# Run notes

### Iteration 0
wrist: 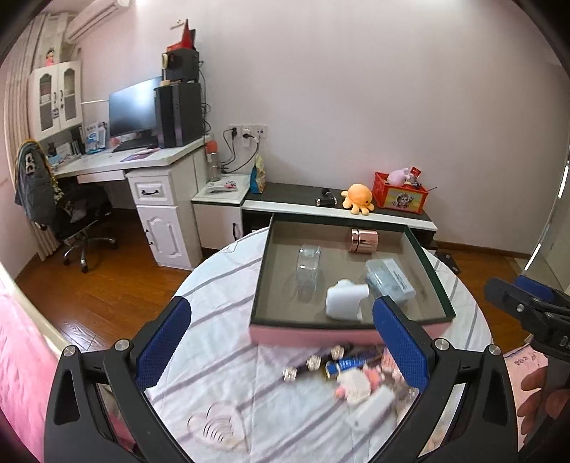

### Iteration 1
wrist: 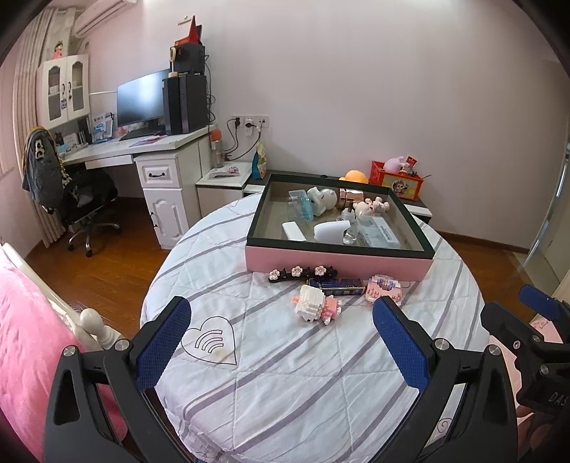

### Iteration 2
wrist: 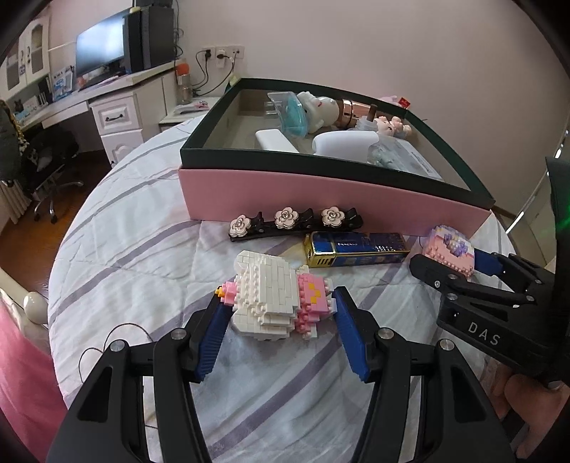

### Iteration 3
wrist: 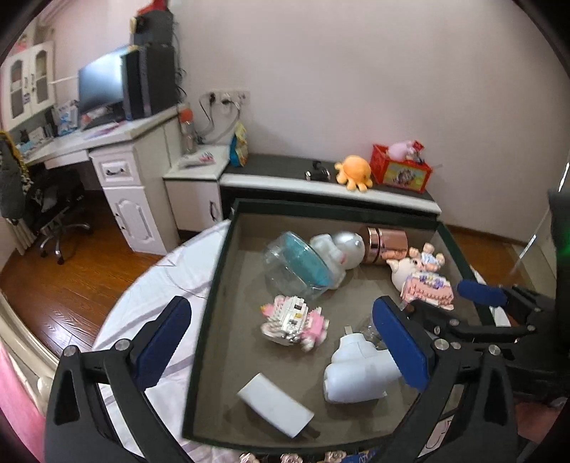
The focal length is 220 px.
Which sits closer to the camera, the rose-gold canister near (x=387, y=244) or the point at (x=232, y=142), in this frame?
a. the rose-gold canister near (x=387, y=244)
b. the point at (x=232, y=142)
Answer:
a. the rose-gold canister near (x=387, y=244)
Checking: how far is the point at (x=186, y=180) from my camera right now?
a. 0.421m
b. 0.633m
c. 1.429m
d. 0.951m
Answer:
d. 0.951m
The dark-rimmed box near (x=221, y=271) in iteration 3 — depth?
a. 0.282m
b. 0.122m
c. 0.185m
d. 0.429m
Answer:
c. 0.185m
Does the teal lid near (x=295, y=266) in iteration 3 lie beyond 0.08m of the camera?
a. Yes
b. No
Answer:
a. Yes
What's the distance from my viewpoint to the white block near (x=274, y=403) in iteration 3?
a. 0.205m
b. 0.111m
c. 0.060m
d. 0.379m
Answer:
b. 0.111m
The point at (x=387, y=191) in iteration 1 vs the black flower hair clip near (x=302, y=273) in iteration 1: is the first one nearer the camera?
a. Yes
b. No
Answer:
b. No
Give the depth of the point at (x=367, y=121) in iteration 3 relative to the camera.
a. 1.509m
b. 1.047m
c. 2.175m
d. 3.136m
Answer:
b. 1.047m
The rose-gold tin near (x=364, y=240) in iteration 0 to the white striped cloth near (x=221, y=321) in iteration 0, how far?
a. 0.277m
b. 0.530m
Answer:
a. 0.277m
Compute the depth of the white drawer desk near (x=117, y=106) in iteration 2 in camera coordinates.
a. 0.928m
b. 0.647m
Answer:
b. 0.647m
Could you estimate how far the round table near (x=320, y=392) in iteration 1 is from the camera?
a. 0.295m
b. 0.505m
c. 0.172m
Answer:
c. 0.172m
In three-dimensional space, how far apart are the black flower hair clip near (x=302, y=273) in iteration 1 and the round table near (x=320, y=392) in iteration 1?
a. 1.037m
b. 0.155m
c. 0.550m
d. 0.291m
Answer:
b. 0.155m
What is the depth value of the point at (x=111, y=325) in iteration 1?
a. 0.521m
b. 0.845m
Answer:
b. 0.845m
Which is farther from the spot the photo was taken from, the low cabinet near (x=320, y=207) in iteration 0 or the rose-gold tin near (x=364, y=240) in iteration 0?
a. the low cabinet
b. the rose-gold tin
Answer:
a. the low cabinet
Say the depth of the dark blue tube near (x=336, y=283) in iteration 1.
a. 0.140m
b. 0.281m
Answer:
b. 0.281m
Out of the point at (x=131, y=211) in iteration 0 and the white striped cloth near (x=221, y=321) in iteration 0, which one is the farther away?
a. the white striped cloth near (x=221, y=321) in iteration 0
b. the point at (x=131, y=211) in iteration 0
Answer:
b. the point at (x=131, y=211) in iteration 0
